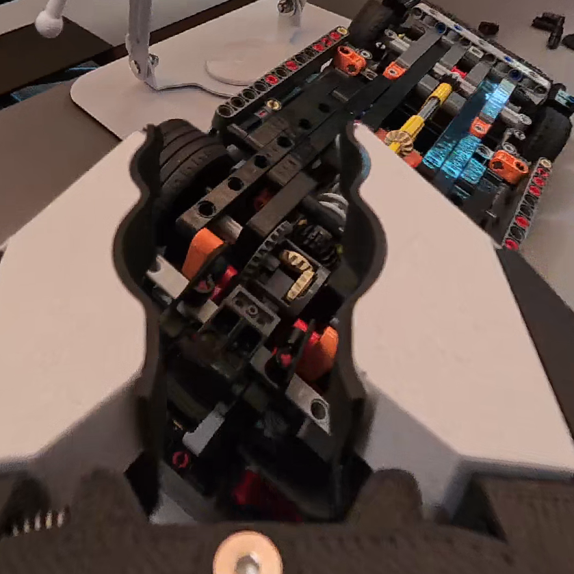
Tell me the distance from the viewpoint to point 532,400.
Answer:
7.4 cm from the camera.
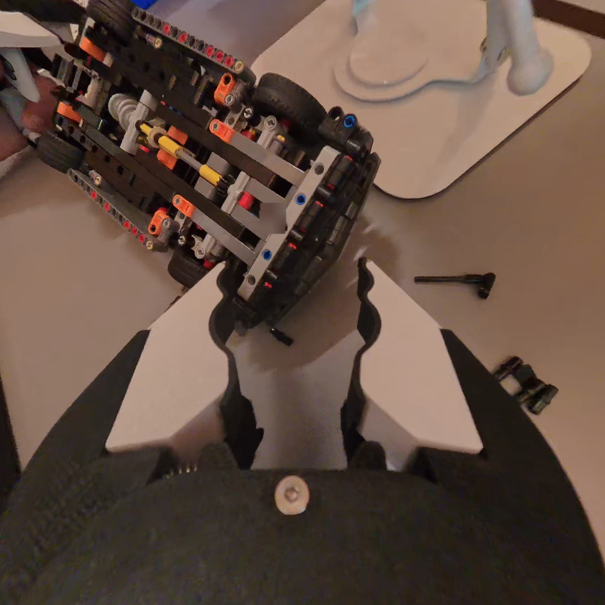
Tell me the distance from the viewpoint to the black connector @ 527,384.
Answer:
15.1 cm from the camera.
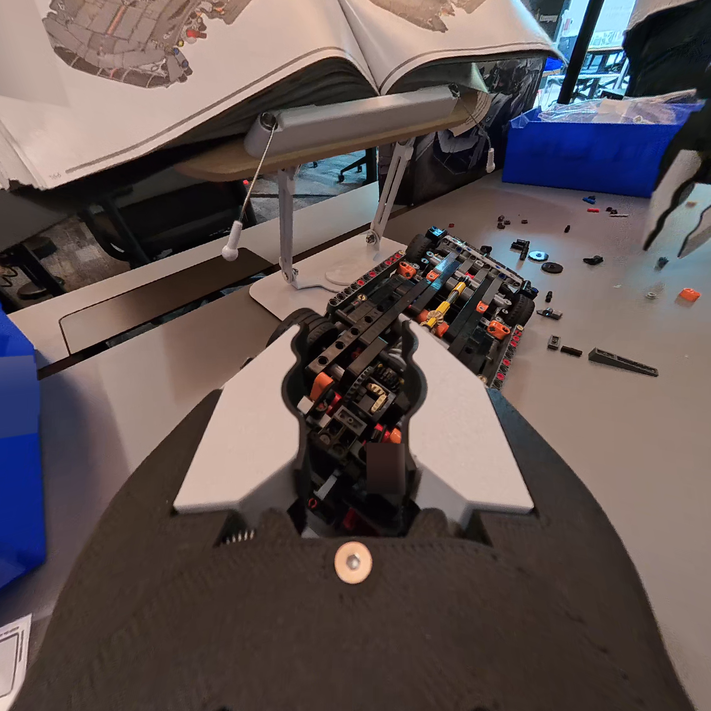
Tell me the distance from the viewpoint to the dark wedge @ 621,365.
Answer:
25.7 cm from the camera.
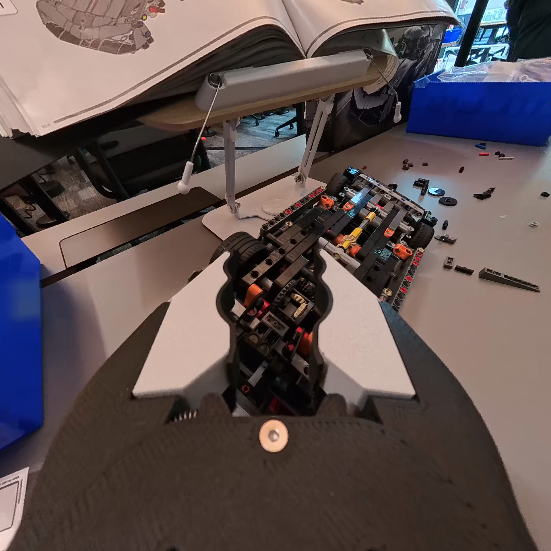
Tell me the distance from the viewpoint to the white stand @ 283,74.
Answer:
21.3 cm from the camera.
